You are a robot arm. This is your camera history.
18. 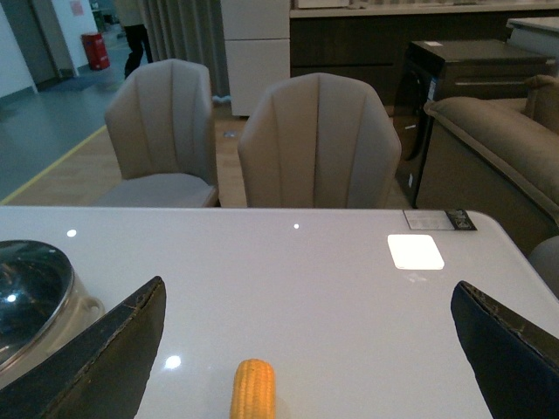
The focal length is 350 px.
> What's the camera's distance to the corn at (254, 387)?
36.9 cm
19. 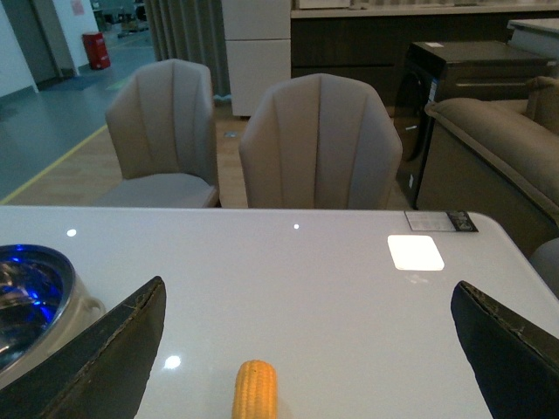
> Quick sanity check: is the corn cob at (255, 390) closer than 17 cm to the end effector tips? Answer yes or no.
no
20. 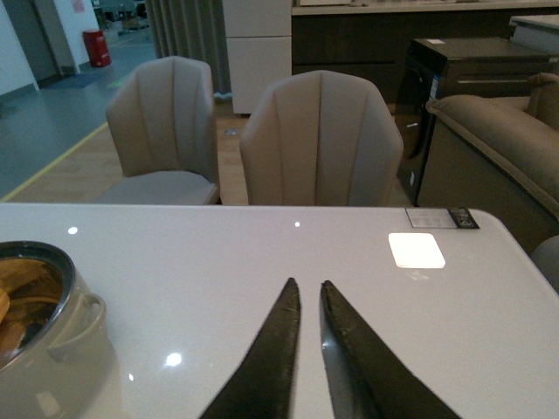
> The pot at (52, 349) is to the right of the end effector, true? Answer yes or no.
no
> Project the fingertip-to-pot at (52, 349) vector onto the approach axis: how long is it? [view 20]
15.1 cm
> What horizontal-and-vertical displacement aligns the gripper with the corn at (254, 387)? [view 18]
left 3.5 cm; down 27.6 cm
